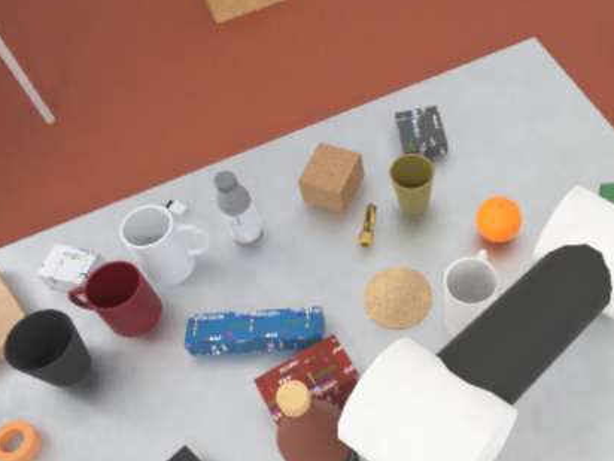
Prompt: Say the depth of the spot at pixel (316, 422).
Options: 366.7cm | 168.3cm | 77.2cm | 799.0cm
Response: 77.2cm

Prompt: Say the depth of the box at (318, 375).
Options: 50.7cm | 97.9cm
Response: 97.9cm

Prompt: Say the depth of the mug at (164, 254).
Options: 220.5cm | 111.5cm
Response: 111.5cm

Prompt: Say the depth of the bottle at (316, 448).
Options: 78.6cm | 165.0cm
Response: 78.6cm

